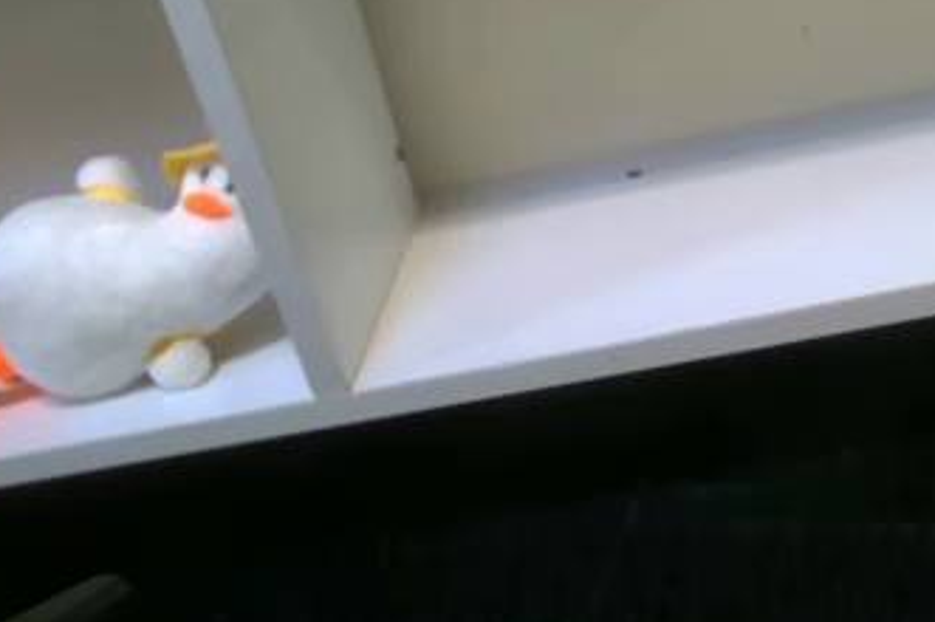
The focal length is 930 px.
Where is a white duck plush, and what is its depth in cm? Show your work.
Position in the image: (114, 281)
Endpoints: (42, 200), (78, 398)
Span in the image = √((78 - 42)² + (398 - 200)²) = 201 px
Real span ≈ 7.5 cm
Distance from the camera = focal length × real span / span in the image = 930 × 7.5 / 201 = 34.7 cm
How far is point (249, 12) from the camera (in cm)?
29.2
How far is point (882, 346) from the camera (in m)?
0.429
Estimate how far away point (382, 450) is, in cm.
44.5
